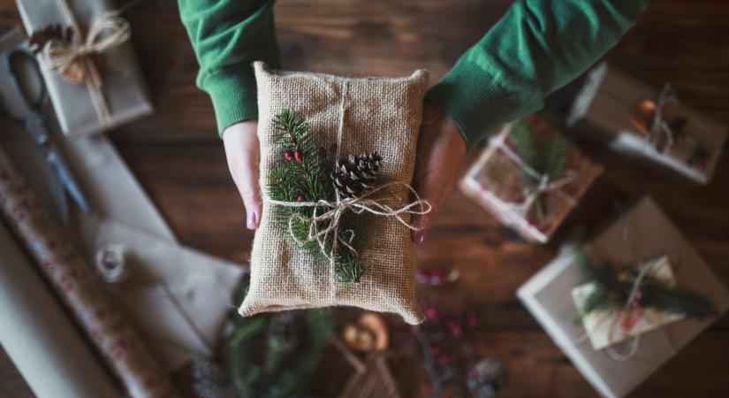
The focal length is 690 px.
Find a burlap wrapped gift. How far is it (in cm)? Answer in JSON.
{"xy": [352, 134], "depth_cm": 68.8}
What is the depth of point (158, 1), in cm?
105.3
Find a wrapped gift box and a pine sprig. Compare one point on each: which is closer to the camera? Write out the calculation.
Wrapped gift box: at (636, 120), depth ~ 100.3 cm
Pine sprig: at (307, 188), depth ~ 66.5 cm
Depths: 66.5 < 100.3
Closer to the camera: pine sprig
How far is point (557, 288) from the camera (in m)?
0.994
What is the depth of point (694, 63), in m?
1.093
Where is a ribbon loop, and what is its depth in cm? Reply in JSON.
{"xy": [355, 208], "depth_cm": 67.2}
